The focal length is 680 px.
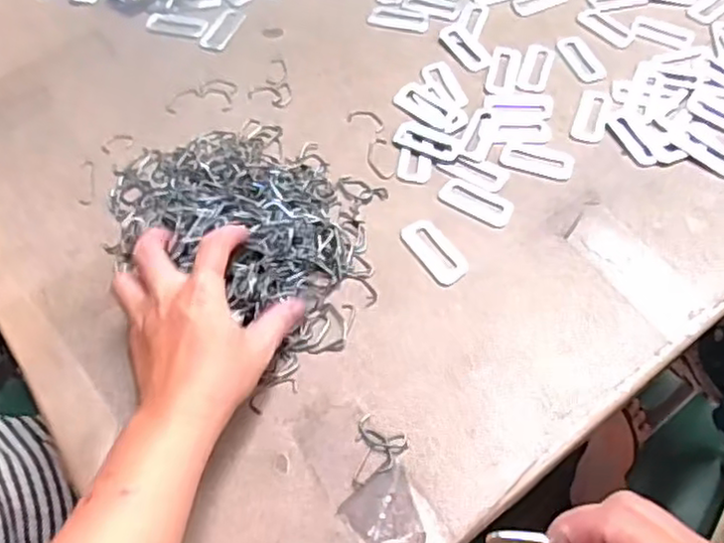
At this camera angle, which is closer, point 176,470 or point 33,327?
point 176,470

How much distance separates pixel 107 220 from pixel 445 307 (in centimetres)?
28.1

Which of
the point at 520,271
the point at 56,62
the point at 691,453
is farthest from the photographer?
the point at 691,453

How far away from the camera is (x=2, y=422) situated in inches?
24.10

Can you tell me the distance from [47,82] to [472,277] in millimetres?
442

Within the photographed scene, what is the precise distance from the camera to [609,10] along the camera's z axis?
25.43 inches

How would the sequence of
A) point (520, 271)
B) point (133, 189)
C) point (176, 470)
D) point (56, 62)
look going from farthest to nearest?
point (56, 62), point (133, 189), point (520, 271), point (176, 470)

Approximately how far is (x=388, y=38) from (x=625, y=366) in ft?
1.255

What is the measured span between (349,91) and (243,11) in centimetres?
16.3

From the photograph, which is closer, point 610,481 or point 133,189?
point 133,189

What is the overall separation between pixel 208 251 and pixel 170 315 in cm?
4.9

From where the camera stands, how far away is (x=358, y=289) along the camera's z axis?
511mm

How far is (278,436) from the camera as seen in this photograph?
0.461m

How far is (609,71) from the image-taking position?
1.977 ft

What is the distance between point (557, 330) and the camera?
477 millimetres

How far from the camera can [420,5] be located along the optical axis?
2.210 ft

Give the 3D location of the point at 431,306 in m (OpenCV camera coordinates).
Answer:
(0.052, 0.025, 0.501)

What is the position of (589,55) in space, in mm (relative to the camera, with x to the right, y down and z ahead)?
(213, -203, 616)

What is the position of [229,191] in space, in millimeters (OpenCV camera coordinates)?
(-101, -62, 540)

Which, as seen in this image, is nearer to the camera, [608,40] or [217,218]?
[217,218]

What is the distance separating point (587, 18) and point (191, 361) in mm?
493

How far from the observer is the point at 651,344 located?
0.458 metres

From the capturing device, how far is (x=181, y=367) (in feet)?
1.366
